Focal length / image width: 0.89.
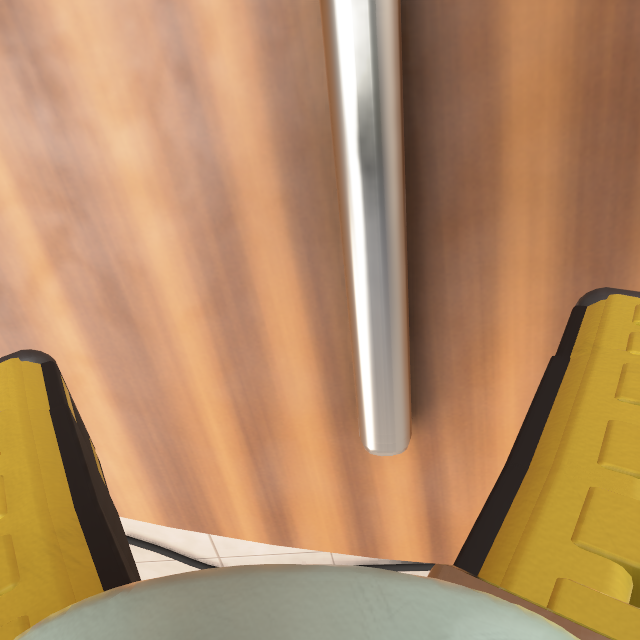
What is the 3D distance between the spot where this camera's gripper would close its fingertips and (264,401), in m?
0.140

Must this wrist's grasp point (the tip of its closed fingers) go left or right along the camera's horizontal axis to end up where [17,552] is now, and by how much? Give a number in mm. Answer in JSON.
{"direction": "left", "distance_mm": 36}

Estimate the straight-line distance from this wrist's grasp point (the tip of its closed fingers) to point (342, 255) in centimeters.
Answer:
10.3

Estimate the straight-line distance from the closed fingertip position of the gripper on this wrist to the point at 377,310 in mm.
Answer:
86

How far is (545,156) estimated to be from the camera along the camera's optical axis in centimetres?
18.9

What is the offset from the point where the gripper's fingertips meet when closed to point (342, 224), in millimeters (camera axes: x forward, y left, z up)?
(70, -8, 46)

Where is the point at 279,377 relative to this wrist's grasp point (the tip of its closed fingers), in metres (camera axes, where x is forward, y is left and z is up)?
(0.128, 0.016, -0.010)

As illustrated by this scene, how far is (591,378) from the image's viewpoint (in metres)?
0.084

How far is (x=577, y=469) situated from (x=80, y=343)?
0.715ft

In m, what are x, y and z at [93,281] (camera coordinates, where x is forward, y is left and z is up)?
(0.226, 0.089, 0.015)

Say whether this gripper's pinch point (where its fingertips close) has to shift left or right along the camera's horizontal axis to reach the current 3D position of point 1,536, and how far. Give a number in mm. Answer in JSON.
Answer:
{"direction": "left", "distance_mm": 39}

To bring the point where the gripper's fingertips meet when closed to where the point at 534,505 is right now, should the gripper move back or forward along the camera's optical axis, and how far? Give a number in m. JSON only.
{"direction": "back", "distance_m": 0.050}

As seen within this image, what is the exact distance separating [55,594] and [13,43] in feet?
0.586

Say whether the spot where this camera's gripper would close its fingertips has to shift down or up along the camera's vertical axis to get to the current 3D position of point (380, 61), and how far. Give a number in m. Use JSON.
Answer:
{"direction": "up", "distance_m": 0.085}

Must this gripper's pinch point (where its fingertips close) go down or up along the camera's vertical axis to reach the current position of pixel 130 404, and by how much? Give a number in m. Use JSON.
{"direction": "down", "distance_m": 0.023}

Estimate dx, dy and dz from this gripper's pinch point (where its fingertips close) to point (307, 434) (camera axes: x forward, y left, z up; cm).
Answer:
(14.5, 0.5, -3.7)

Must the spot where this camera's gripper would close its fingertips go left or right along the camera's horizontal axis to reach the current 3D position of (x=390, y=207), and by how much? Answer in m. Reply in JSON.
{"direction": "right", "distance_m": 0.023}

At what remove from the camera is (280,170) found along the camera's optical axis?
197 mm

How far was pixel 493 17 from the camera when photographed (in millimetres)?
169

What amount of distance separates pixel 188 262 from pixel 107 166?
0.044 meters
